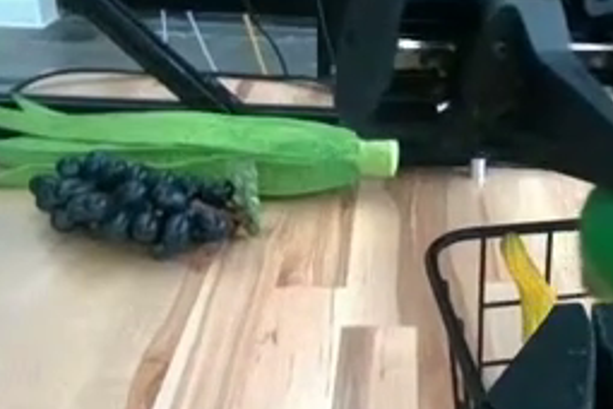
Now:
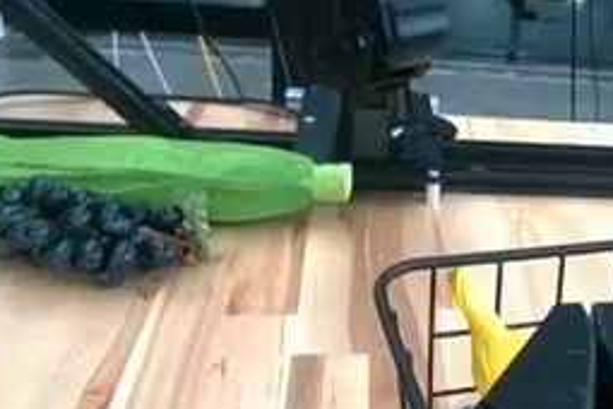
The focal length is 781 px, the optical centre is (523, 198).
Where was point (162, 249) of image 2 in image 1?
[213, 222]
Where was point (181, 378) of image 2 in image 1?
[235, 348]
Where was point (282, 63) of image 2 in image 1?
[326, 41]
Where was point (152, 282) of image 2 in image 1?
[205, 255]
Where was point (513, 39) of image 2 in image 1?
hidden
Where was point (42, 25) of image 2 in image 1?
[96, 3]
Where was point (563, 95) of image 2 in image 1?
hidden
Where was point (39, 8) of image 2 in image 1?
out of view
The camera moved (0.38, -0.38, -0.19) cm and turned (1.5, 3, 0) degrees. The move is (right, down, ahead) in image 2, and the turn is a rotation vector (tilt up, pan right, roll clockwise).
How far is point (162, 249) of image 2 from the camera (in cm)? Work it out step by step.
In image 1: (213, 222)
Lens distortion: small
Corrected for the turn = (213, 222) rotated by (-1.5, -3, 0) degrees = (164, 243)
Disparity in y = 243 - 249 = -6 px, too small to triangulate
Depth ~ 48.5 cm
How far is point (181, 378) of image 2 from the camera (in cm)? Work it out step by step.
In image 1: (235, 348)
Lens distortion: small
Corrected for the turn = (235, 348) rotated by (-1.5, -3, 0) degrees = (186, 373)
Disparity in x = 186 - 181 = 5 px, too small to triangulate
Depth ~ 41.6 cm
